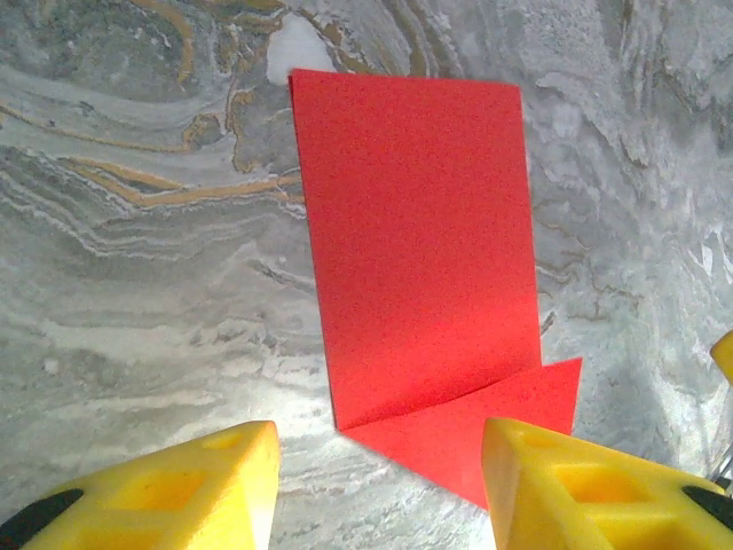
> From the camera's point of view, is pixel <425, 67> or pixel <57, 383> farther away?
Pixel <425, 67>
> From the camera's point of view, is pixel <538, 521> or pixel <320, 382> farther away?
Pixel <320, 382>
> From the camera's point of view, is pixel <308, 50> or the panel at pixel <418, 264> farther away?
The panel at pixel <418, 264>
